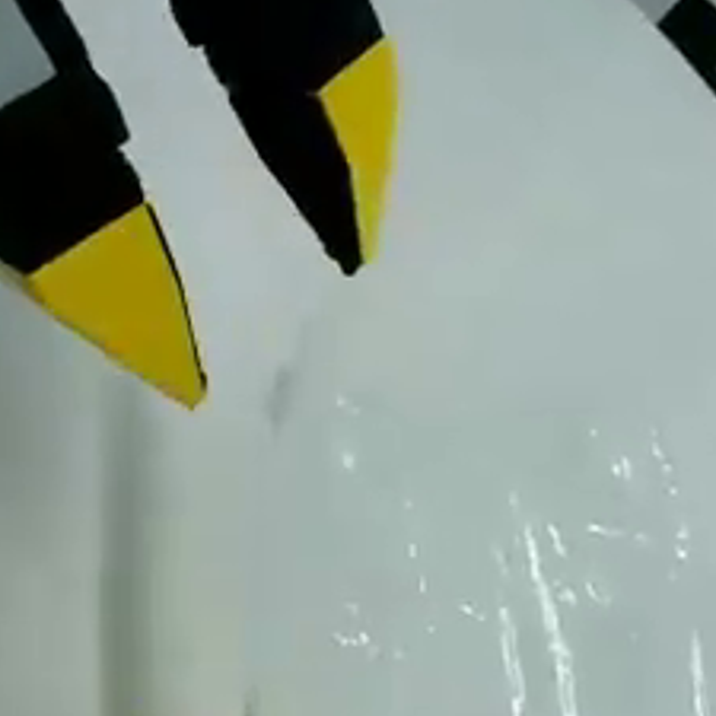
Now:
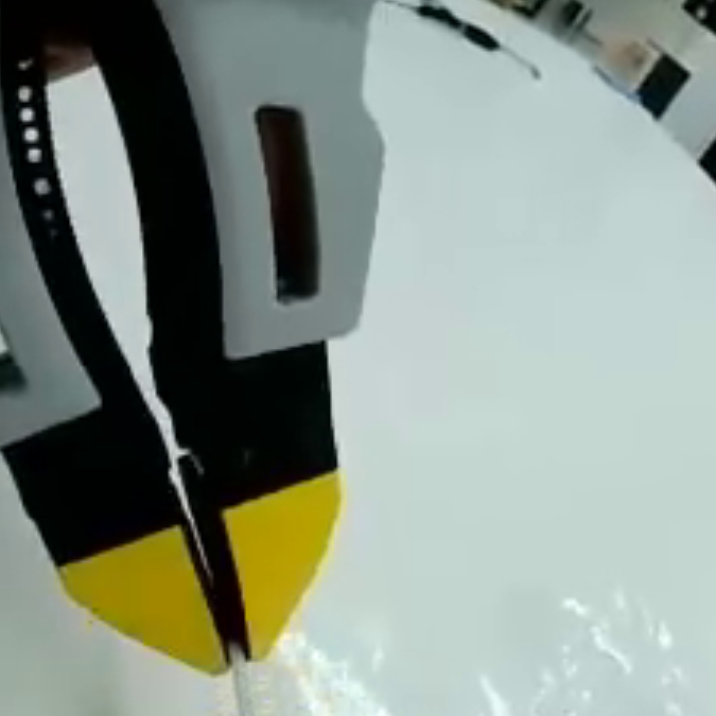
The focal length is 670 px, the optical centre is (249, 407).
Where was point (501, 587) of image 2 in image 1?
[466, 407]
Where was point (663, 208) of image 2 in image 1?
[624, 67]
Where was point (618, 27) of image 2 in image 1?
out of view
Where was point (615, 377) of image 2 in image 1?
[578, 206]
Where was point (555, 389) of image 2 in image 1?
[514, 211]
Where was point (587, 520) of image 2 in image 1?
[555, 344]
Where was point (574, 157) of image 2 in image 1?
[528, 2]
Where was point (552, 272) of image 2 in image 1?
[507, 101]
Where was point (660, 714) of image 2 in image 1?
[644, 556]
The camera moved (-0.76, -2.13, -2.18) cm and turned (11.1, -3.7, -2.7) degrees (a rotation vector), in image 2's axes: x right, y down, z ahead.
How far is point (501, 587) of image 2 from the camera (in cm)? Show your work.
In image 1: (466, 407)
Lens distortion: too large to triangulate
Depth by eye ≈ 22.9 cm
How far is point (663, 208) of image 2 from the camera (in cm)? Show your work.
In image 1: (624, 67)
Lens distortion: too large to triangulate
Depth by eye ≈ 69.9 cm
